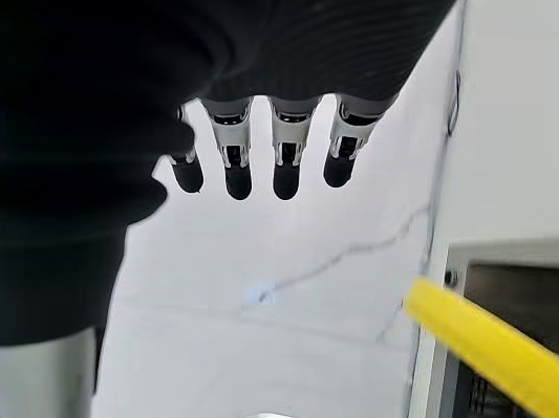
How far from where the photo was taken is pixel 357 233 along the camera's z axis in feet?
1.967

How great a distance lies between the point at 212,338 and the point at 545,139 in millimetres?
563

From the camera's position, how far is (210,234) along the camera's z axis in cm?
62.8

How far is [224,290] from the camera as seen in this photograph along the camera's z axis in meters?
0.616

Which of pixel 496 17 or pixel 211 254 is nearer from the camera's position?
pixel 496 17

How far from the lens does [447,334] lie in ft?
0.781

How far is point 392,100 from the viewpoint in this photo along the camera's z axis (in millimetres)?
106

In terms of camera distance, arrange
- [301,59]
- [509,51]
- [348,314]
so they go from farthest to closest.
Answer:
[348,314]
[509,51]
[301,59]

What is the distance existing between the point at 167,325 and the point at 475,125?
60.8 cm

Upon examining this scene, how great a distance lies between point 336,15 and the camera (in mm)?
64

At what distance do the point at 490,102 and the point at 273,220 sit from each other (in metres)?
0.359

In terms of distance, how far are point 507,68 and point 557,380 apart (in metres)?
0.370

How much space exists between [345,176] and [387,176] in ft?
1.479

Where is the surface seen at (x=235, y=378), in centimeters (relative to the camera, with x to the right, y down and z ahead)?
(-8.3, 32.3, 60.0)

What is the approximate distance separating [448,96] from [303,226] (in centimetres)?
32.7

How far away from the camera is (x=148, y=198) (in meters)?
0.066

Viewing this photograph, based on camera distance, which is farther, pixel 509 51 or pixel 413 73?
pixel 413 73

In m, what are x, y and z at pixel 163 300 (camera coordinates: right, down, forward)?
(-0.229, 0.180, 0.626)

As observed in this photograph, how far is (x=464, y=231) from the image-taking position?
447 millimetres

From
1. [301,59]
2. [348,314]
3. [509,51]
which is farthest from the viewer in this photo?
[348,314]

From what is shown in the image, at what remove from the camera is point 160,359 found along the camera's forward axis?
617mm

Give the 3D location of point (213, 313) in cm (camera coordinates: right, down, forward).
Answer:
(-12.7, 20.3, 61.5)

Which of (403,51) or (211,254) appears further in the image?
(211,254)
